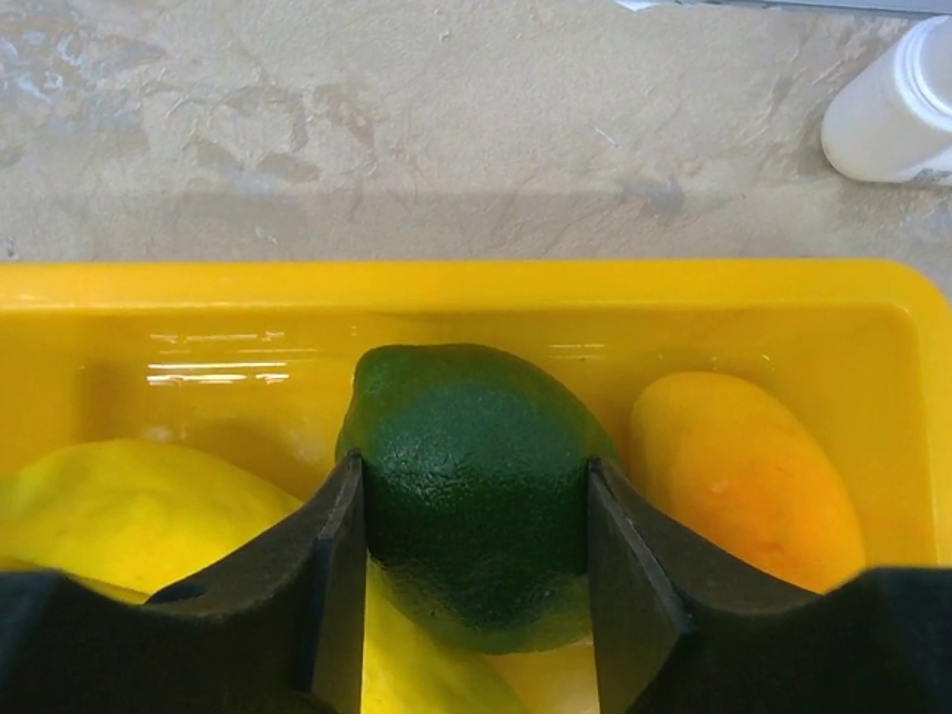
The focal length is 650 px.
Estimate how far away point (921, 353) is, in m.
0.148
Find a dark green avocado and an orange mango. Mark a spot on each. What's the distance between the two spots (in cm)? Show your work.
Dark green avocado: pixel (473, 463), depth ≈ 12.8 cm
Orange mango: pixel (743, 476), depth ≈ 15.3 cm
Difference in the image plane ≈ 6.4 cm
Depth difference = 15.3 − 12.8 = 2.5 cm
Distance = √(difference in the image plane² + depth difference²) = √(6.4² + 2.5²) = 6.9 cm
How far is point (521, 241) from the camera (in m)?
0.209
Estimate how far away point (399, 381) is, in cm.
14.1
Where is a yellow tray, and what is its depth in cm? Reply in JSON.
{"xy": [444, 286], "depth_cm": 14.4}
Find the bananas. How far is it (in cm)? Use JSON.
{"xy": [116, 515], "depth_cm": 14.4}
